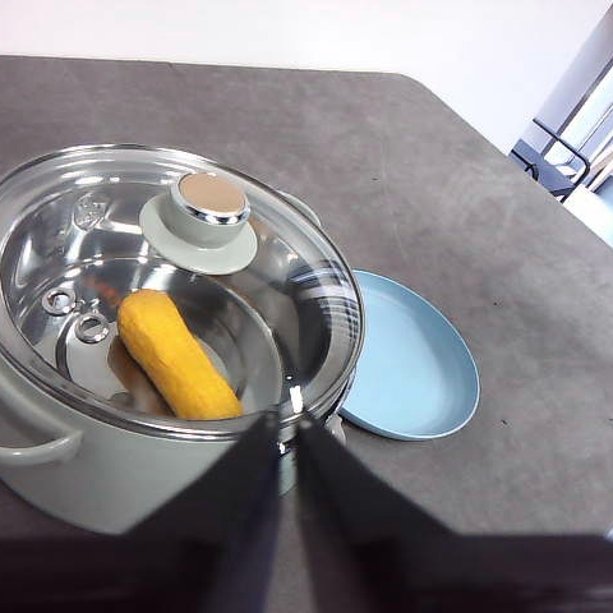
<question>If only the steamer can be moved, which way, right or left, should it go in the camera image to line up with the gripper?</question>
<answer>right</answer>
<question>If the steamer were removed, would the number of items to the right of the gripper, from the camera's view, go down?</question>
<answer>no</answer>
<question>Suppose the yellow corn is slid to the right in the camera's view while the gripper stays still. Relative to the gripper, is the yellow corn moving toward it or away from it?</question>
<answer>toward it</answer>
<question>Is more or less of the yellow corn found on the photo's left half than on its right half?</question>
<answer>more</answer>
